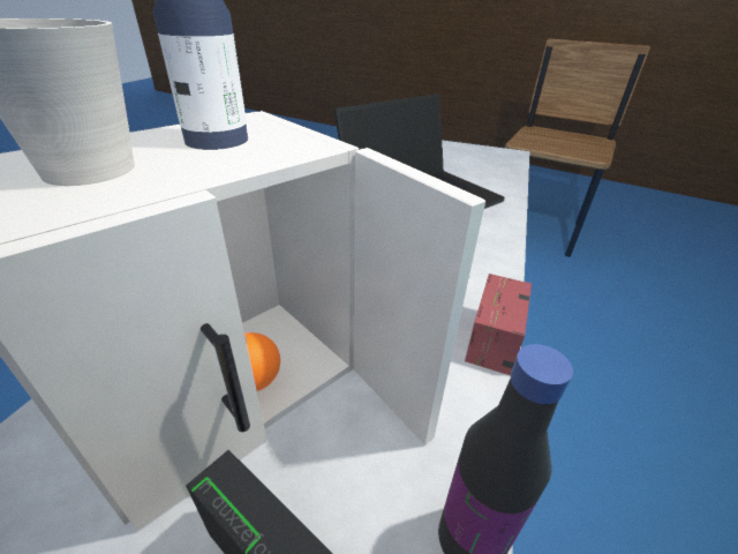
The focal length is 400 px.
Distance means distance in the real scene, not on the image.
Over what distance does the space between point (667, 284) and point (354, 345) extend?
1821 mm

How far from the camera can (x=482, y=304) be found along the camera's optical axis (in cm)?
51.8

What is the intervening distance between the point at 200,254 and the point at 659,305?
187.1 centimetres

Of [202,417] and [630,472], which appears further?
[630,472]

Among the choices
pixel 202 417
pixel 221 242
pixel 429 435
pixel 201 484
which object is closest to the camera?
pixel 221 242

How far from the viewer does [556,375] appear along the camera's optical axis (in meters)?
0.22

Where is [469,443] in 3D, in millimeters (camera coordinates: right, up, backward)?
(70, -116, -276)

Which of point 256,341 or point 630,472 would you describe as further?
point 630,472

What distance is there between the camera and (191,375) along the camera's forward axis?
317 millimetres

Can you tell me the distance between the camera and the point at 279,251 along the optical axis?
1.726 feet

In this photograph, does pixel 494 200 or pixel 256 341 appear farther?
pixel 494 200

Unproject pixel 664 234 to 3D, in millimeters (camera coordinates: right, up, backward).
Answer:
(1574, 224, -2104)

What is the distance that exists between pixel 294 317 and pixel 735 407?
1427 mm

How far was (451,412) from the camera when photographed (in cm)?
46.6

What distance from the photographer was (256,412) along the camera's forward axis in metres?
0.39

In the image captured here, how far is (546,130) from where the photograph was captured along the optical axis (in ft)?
6.54

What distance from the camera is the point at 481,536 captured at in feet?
0.96

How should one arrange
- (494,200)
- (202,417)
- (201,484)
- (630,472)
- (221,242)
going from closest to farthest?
1. (221,242)
2. (201,484)
3. (202,417)
4. (494,200)
5. (630,472)

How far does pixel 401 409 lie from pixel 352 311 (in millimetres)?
123

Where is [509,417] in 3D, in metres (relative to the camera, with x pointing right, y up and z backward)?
(0.086, -0.086, -0.241)

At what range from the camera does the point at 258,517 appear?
0.28m

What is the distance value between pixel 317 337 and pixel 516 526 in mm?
328

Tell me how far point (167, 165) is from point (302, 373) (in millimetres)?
289
